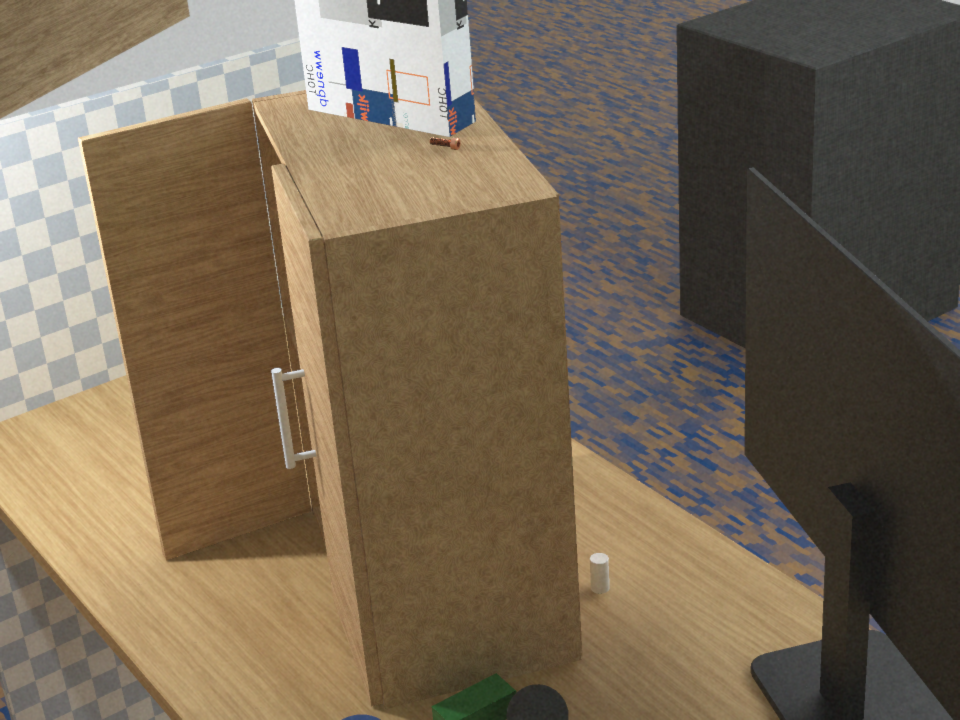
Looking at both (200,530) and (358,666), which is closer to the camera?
(358,666)

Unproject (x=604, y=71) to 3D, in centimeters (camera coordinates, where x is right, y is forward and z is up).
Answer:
(47.4, 624.0, 109.8)

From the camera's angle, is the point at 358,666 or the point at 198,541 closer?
the point at 358,666

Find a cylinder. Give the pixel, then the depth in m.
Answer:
(599,573), 1.973 m

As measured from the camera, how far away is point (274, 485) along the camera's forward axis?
84.21 inches

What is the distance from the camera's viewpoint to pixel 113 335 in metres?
2.51

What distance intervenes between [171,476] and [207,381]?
0.440 ft

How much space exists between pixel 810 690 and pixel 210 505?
792 mm

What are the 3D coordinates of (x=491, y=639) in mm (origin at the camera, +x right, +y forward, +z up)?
(13, 1833, -313)

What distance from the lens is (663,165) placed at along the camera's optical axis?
5.41m

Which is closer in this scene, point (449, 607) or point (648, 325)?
point (449, 607)

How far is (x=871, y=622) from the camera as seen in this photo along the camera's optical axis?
3.30 m

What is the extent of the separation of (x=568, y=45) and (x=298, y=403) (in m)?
4.66

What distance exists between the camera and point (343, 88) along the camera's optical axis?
5.958ft

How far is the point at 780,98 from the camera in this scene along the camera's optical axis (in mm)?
3869

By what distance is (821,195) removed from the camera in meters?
3.91

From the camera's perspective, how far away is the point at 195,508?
6.880ft

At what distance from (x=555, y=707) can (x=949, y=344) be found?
0.59 m
